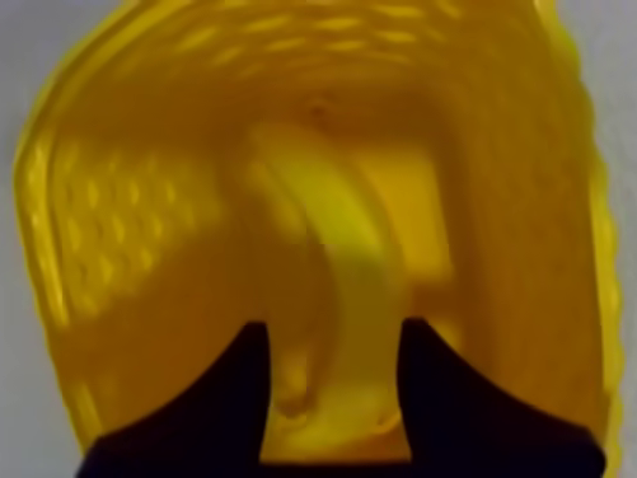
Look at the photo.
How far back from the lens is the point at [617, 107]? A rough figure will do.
21 cm
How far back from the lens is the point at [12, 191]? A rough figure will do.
29 cm
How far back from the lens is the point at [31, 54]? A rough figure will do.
28 cm
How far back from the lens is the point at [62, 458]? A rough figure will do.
31 cm
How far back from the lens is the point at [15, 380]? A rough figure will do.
31 cm
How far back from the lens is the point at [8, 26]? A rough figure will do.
28 cm
